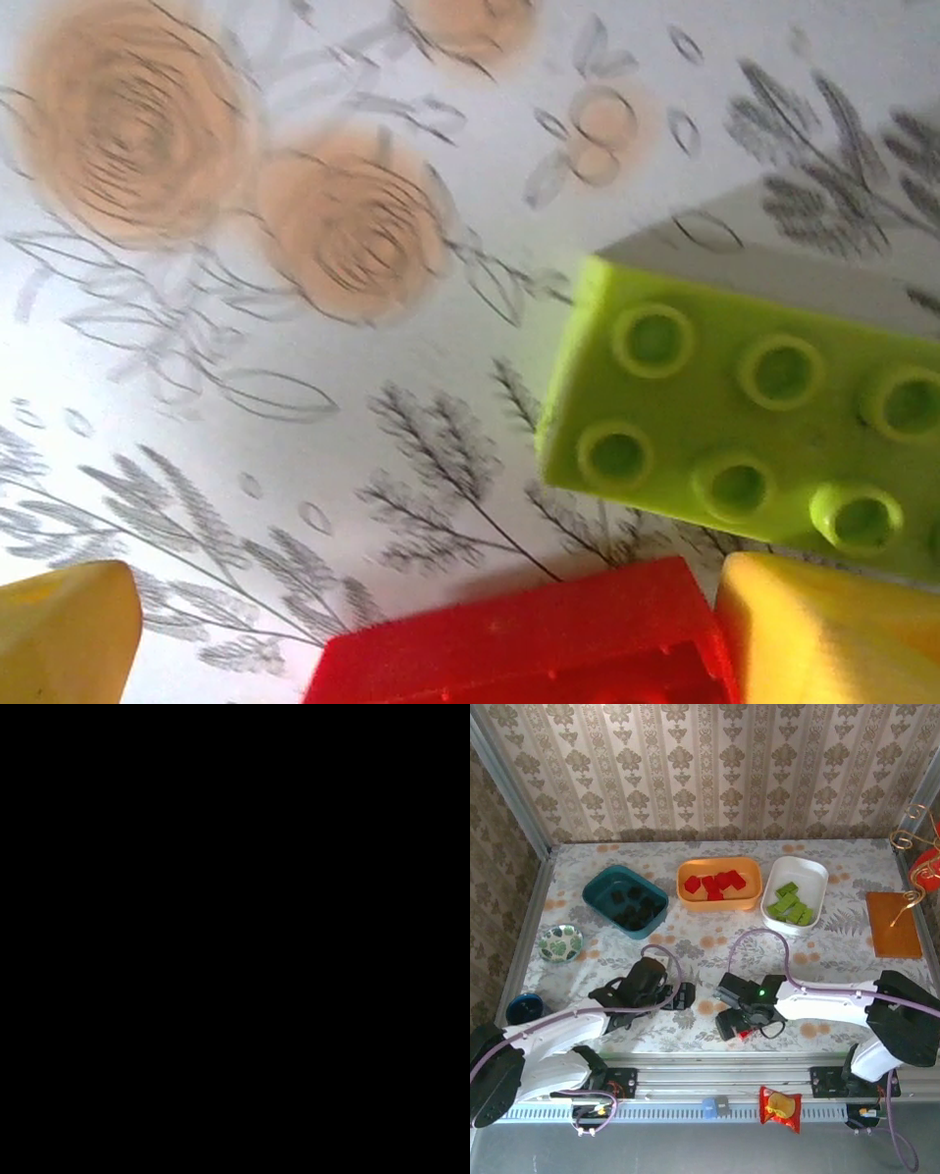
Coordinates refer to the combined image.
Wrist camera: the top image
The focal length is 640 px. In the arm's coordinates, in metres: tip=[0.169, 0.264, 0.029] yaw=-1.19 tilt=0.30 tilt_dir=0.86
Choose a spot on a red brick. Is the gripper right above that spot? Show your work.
Red brick: pixel (524, 661)
Spot straight below the gripper: (441, 529)
Offset right in the image ≈ 0.014 m
Offset up in the image ≈ -0.013 m
Image right, in the arm's axes = (cos(yaw), sin(yaw)) = (cos(-1.19), sin(-1.19)) = (0.372, -0.928)
Image up, in the arm's axes = (-sin(yaw), cos(yaw)) = (0.928, 0.372)
Move = offset right × image right + offset up × image up = 0.014 × (0.372, -0.928) + (-0.013) × (0.928, 0.372) = (-0.007, -0.018) m
Target = tip + move = (0.169, 0.264) + (-0.007, -0.018) = (0.162, 0.246) m
Length of the move = √((-0.007)² + (-0.018)²) = 0.019 m
Lined up (within 0.02 m)? 0.019 < 0.02, so yes
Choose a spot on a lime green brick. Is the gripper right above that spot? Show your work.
Lime green brick: pixel (744, 421)
Spot straight below the gripper: (441, 529)
Offset right in the image ≈ 0.044 m
Offset up in the image ≈ 0.026 m
Image right, in the arm's axes = (cos(yaw), sin(yaw)) = (cos(-1.19), sin(-1.19)) = (0.372, -0.928)
Image up, in the arm's axes = (-sin(yaw), cos(yaw)) = (0.928, 0.372)
Move = offset right × image right + offset up × image up = 0.044 × (0.372, -0.928) + 0.026 × (0.928, 0.372) = (0.040, -0.031) m
Target = tip + move = (0.169, 0.264) + (0.040, -0.031) = (0.209, 0.233) m
Length of the move = √(0.040² + (-0.031)²) = 0.051 m
Lined up (within 0.02 m)? 0.051 ≥ 0.02, so no
